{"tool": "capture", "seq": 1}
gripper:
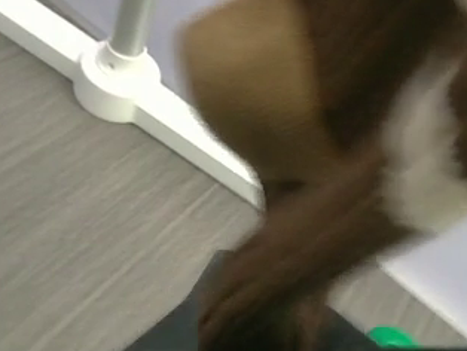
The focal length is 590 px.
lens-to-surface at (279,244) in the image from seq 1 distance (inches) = 2.5
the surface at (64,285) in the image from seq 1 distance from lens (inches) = 12.9
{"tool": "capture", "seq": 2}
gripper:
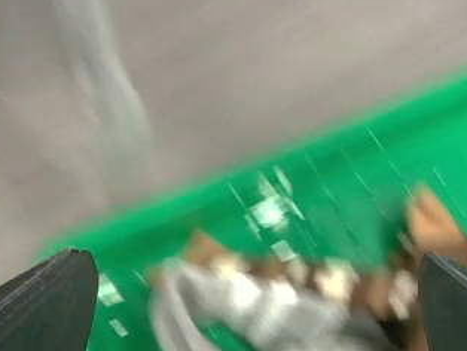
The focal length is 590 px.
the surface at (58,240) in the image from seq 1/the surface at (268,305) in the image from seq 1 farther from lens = surface at (58,240) in the image from seq 1
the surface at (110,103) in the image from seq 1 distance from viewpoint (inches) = 16.1
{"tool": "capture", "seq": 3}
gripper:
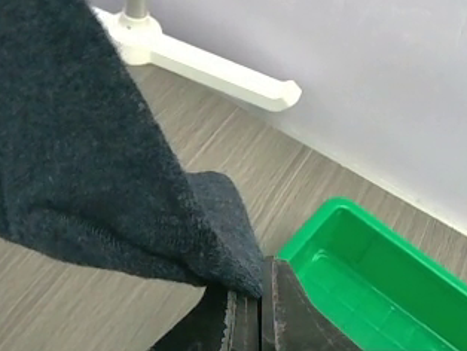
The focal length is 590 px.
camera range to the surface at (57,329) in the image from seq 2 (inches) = 4.8
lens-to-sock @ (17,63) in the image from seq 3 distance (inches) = 4.7
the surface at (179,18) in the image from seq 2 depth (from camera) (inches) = 18.0
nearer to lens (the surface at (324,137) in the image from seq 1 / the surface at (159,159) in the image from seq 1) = surface at (324,137) in the image from seq 1
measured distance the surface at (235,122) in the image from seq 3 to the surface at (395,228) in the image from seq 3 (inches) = 7.6
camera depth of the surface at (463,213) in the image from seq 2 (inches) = 15.8
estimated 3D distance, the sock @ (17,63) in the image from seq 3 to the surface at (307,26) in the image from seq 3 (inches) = 19.4
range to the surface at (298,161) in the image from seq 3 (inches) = 23.2
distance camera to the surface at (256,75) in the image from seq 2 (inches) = 17.3
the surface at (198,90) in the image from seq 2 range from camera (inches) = 17.0
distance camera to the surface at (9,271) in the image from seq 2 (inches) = 14.4
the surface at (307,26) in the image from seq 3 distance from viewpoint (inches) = 22.9
